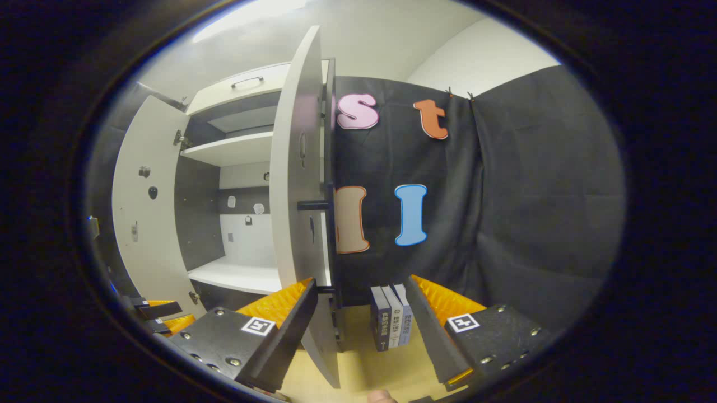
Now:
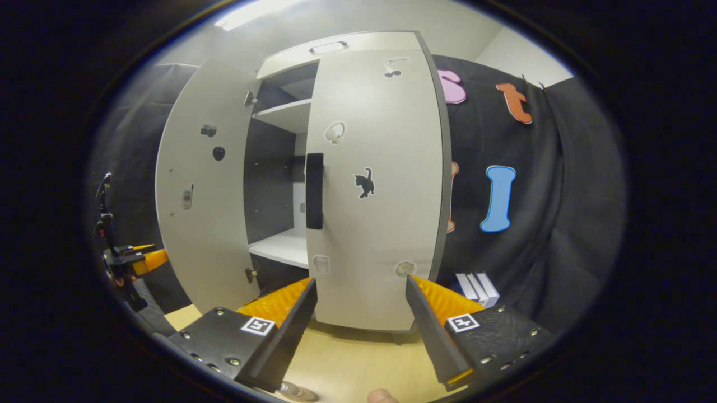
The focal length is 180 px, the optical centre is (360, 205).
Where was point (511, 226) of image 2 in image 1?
[428, 238]
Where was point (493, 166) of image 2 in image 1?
[402, 185]
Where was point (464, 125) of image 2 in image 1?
[373, 148]
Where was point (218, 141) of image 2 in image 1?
[152, 181]
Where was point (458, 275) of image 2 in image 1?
[373, 288]
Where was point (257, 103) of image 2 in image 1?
[184, 141]
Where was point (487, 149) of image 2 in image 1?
[396, 170]
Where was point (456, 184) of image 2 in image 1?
[364, 207]
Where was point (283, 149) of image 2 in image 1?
[208, 183]
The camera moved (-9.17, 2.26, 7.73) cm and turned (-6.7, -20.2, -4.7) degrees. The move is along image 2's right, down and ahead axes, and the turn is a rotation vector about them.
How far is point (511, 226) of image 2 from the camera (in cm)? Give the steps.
In image 1: (428, 238)
Lens distortion: too large to triangulate
Depth ~ 58.8 cm
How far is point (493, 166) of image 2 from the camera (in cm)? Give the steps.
In image 1: (402, 185)
Lens distortion: too large to triangulate
Depth ~ 57.7 cm
